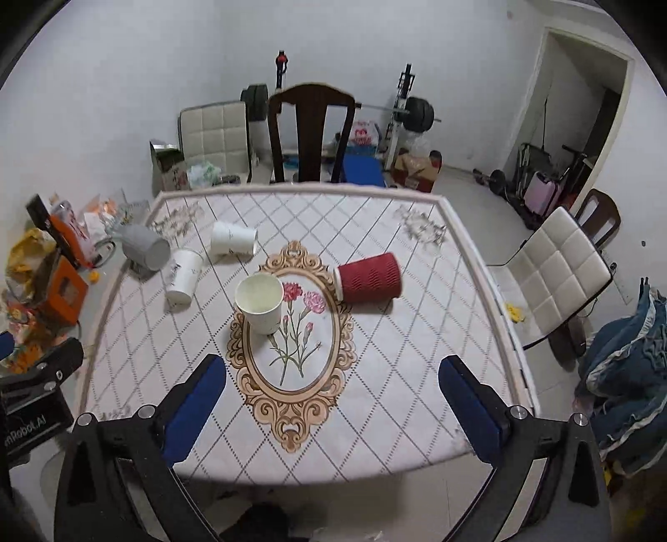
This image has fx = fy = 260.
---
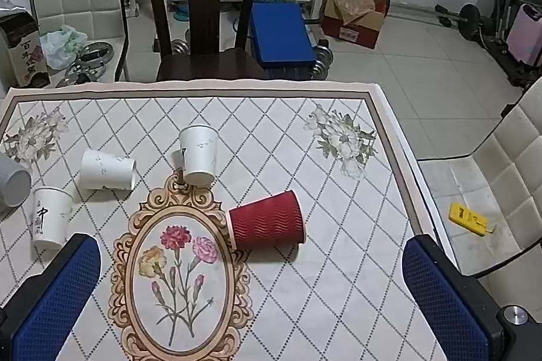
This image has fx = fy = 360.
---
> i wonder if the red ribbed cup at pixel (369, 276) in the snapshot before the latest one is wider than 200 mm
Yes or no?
No.
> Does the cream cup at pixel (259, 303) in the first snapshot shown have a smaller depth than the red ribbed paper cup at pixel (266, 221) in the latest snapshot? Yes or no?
Yes.
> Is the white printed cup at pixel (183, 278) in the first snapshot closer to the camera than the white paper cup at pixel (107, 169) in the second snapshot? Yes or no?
Yes.
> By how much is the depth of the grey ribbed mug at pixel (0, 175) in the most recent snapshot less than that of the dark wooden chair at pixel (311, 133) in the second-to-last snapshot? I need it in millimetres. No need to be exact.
596 mm.
